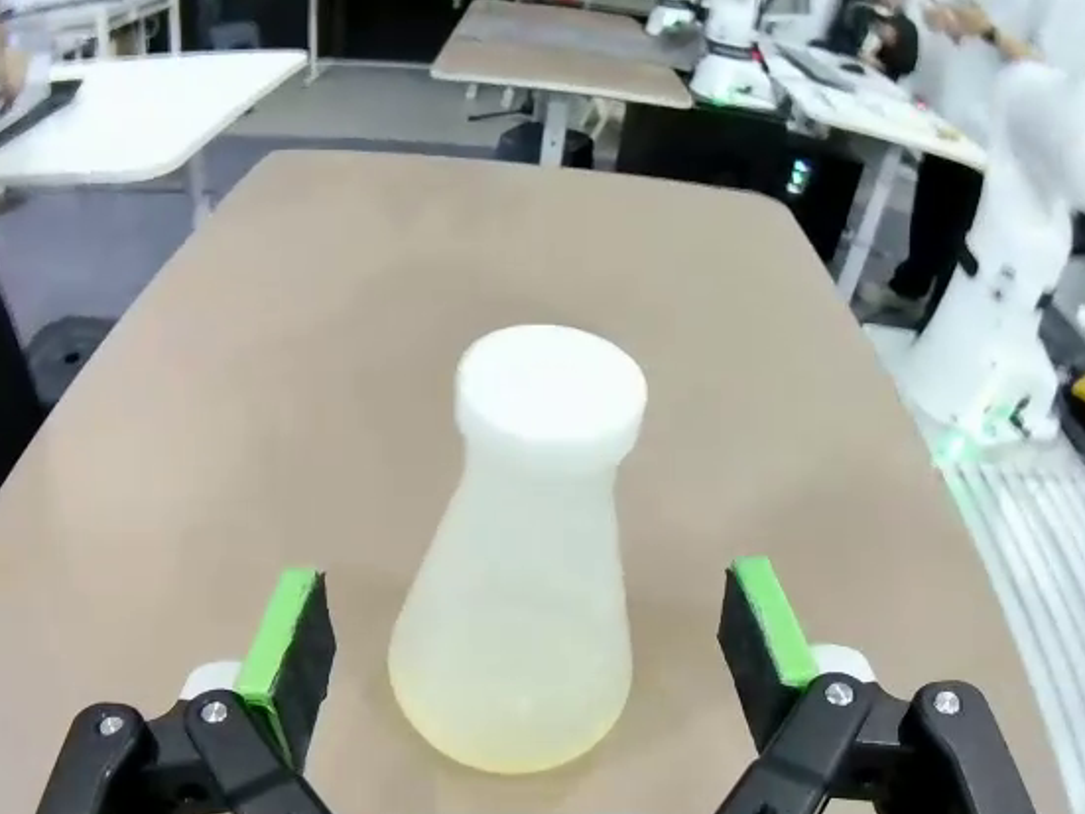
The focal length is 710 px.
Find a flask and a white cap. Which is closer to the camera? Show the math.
Flask: at (512, 651), depth ≈ 21.4 cm
White cap: at (552, 391), depth ≈ 18.4 cm
Comparison: 18.4 < 21.4
Closer to the camera: white cap
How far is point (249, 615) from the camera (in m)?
0.304
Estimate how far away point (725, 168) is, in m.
2.283
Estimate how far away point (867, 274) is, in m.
2.757
